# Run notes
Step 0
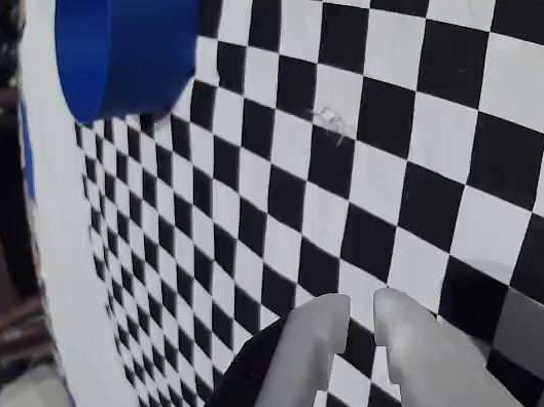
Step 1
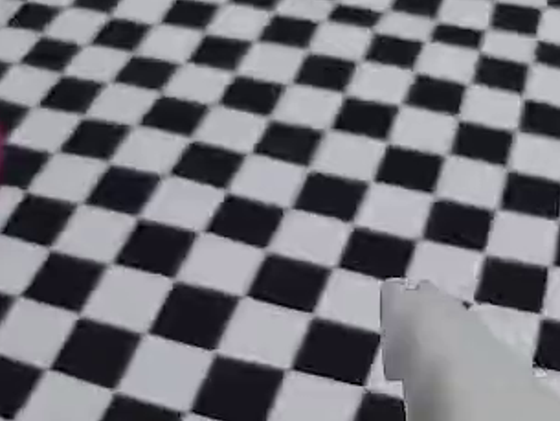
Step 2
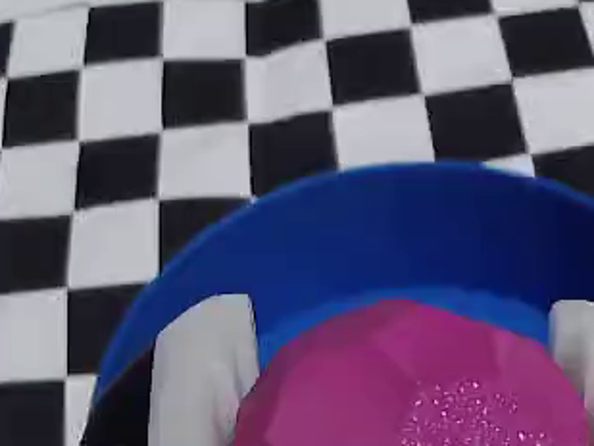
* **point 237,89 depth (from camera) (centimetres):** 24.0
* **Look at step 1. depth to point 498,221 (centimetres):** 30.0
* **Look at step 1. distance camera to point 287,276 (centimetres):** 28.3
